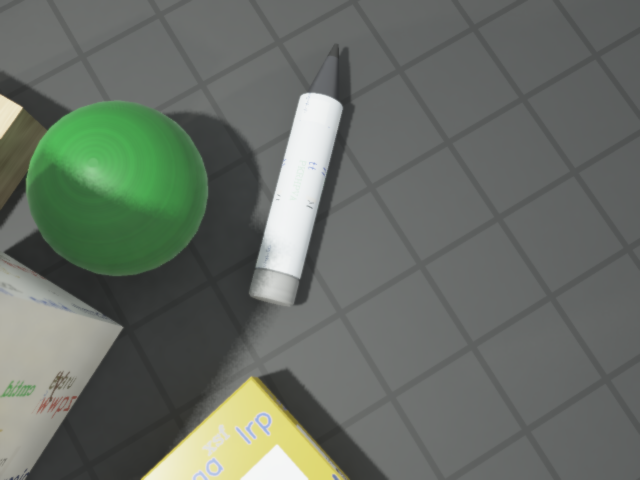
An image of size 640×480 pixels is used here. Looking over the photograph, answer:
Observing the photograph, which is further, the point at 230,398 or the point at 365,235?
the point at 365,235

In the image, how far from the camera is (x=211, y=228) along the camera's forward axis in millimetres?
307

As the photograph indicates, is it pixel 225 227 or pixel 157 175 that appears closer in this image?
pixel 157 175

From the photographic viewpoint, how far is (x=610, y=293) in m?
0.301

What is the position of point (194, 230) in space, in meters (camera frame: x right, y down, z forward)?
(-0.048, -0.004, 0.273)

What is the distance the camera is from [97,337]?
10.76 inches

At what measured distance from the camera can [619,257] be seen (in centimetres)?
30.4

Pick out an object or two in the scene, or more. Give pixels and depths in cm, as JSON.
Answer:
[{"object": "marker", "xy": [299, 188], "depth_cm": 29.1}]

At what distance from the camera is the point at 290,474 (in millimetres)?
261

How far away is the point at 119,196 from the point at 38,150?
0.039 m

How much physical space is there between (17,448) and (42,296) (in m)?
0.066

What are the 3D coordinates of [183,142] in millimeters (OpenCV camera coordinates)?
(-50, -36, 264)

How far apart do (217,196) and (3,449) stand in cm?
12.8

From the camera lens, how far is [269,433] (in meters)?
0.263

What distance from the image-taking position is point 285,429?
264 mm

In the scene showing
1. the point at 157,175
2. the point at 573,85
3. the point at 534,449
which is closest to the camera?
the point at 157,175

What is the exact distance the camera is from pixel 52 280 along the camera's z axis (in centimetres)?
30.2

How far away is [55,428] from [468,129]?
21.3cm
